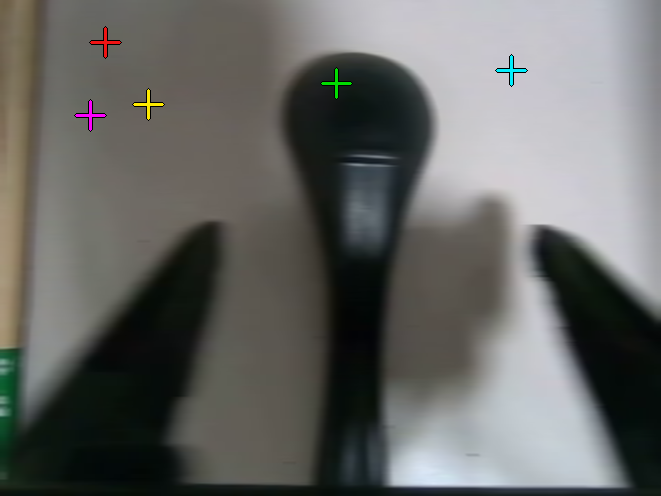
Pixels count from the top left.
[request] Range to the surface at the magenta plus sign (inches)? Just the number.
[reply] 6.3
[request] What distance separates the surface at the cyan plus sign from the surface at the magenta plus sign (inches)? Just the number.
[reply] 5.8
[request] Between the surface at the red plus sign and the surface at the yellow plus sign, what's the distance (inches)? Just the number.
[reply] 1.1
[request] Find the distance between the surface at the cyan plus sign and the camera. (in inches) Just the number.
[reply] 6.0
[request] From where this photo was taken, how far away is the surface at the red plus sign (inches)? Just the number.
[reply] 6.3
